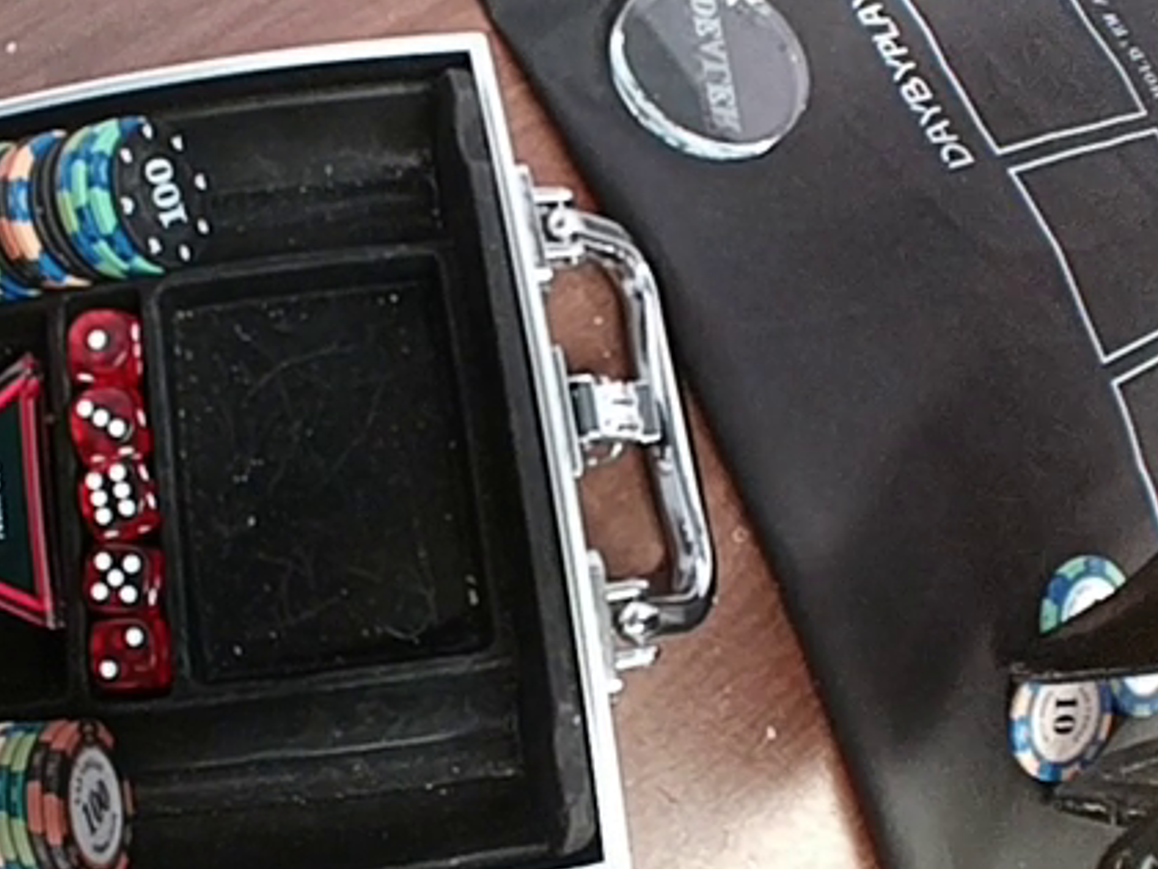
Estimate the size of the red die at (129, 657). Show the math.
Actual size: about 1.7 cm
Opposite edges: (126, 616), (133, 690)
Size in the image = sqrt((133 - 126)^2 + (690 - 616)^2) = 74 px
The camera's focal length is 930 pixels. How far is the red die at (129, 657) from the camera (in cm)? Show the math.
Distance = focal length * actual size / size in the image = 930 * 1.7 / 74 = 21.4 cm
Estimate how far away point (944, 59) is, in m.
0.260
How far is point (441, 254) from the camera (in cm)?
21.6
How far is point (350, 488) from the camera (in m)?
0.220
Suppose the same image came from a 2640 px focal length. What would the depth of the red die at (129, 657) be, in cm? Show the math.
Distance = focal length * actual size / size in the image = 2640 * 1.7 / 74 = 60.6 cm
